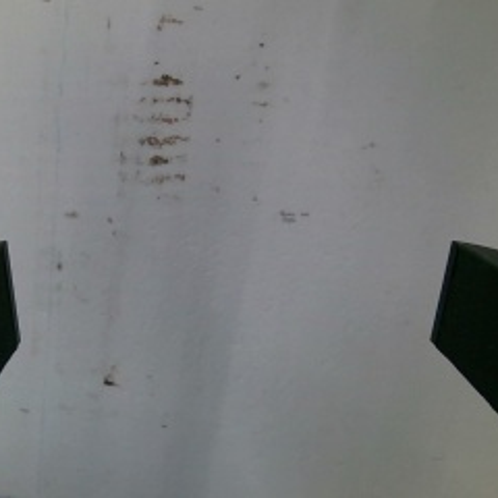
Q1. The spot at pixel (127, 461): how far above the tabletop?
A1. 0.0 cm.

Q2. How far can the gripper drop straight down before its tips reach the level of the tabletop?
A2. 14.9 cm.

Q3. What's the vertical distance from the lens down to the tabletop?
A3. 26.2 cm.

